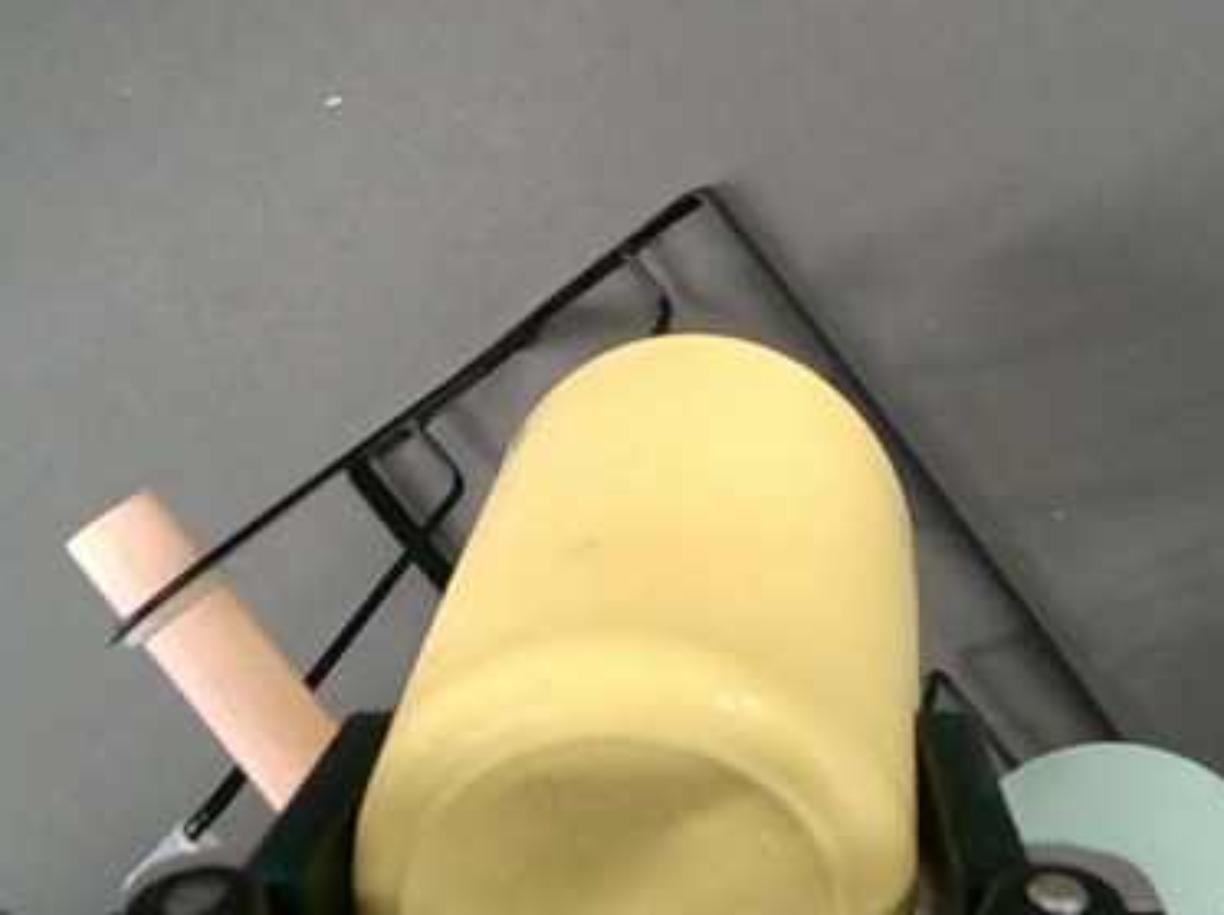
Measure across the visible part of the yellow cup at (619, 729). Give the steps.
True span ~ 5.4 cm
Edges: (394, 726), (909, 734)
Apparent span = sqrt((909 - 394)**2 + (734 - 726)**2) = 515 px
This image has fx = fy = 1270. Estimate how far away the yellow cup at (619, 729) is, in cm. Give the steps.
Depth = focal length * true span / apparent span = 1270 * 5.4 / 515 = 13.3 cm
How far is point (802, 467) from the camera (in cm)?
17.5
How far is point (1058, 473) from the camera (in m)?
0.336
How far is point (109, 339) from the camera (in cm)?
37.2
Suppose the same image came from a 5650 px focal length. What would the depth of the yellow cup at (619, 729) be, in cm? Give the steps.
Depth = focal length * true span / apparent span = 5650 * 5.4 / 515 = 59.2 cm
